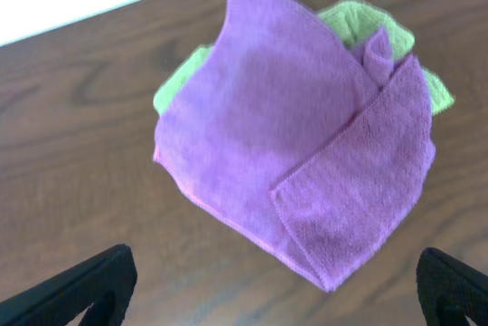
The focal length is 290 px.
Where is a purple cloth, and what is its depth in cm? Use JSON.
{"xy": [294, 155], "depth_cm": 24.4}
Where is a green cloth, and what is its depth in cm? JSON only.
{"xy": [357, 22], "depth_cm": 24.7}
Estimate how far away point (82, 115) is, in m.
0.284
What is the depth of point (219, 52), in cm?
24.9
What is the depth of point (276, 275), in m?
0.233
